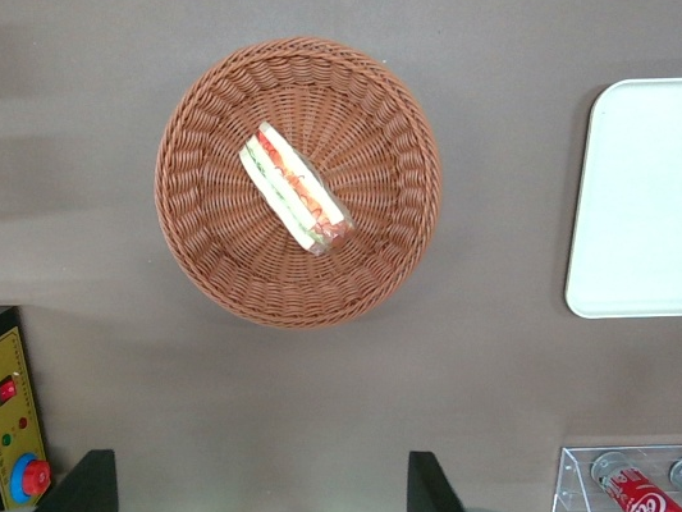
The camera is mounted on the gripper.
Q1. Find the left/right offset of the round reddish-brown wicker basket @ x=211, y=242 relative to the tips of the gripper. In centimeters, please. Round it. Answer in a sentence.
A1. The lateral move that lines the hand up with the round reddish-brown wicker basket is 9 cm left.

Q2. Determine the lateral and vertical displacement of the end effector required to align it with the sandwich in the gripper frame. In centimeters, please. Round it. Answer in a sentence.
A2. Aligning the claw with the sandwich in the gripper's own frame takes 1 cm right and 10 cm up.

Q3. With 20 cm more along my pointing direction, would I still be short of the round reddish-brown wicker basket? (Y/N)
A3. Y

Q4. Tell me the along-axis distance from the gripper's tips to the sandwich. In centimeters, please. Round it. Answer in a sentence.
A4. The forward offset of the sandwich from the gripper's fingertips along the approach axis is 32 cm.

